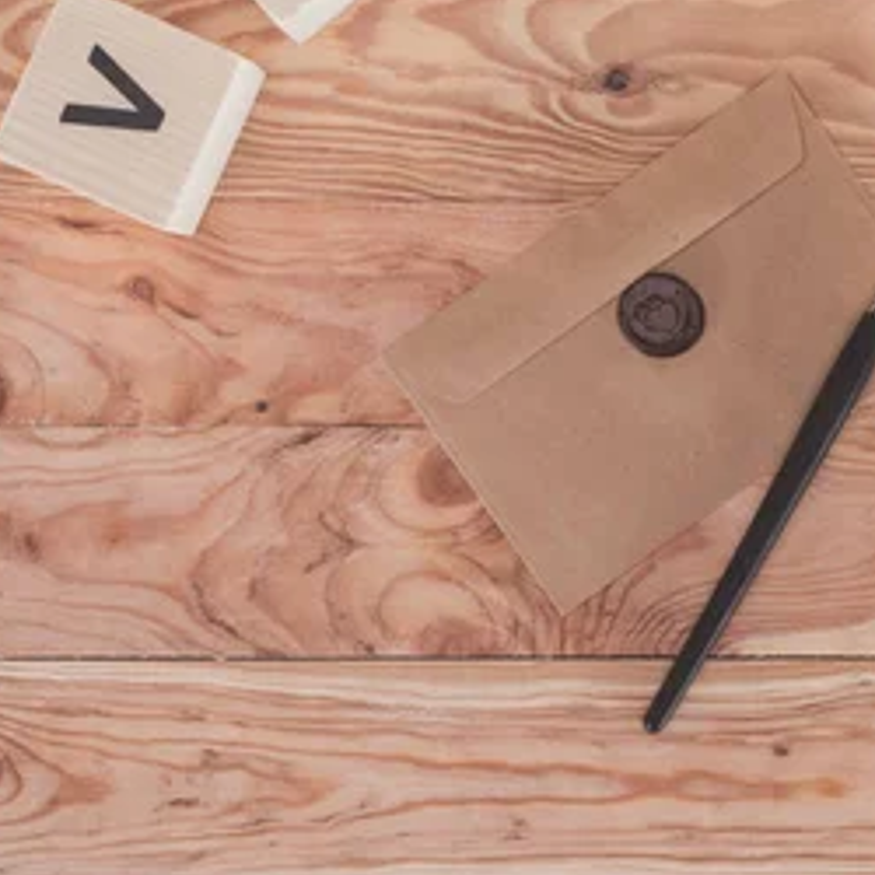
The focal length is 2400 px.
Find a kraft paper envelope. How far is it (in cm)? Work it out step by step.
Location: (663, 414)
Edge pixels: (481, 491), (852, 176)
Size in the image = sqrt((852 - 481)^2 + (491 - 176)^2) = 487 px
Physical size: about 11.9 cm
Distance from the camera = focal length * physical size / size in the image = 2400 * 11.9 / 487 = 58.6 cm
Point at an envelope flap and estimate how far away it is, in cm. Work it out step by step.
Location: (607, 246)
Edge pixels: (411, 386), (799, 106)
Size in the image = sqrt((799 - 411)^2 + (386 - 106)^2) = 478 px
Physical size: about 11.8 cm
Distance from the camera = focal length * physical size / size in the image = 2400 * 11.8 / 478 = 59.2 cm
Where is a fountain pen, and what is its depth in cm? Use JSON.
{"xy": [806, 453], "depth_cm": 58.3}
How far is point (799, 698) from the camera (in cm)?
59.4
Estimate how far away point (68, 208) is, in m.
0.59
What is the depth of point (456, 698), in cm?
59.3
